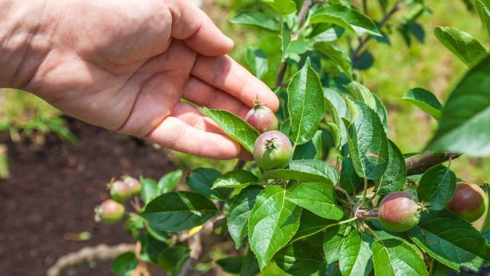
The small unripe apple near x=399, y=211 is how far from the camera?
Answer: around 19.7 inches
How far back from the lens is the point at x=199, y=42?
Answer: around 27.2 inches
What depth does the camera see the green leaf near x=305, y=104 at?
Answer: around 23.2 inches
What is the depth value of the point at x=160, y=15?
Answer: around 25.5 inches
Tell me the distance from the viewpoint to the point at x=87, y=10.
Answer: around 26.0 inches
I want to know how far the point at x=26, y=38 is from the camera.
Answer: around 26.3 inches
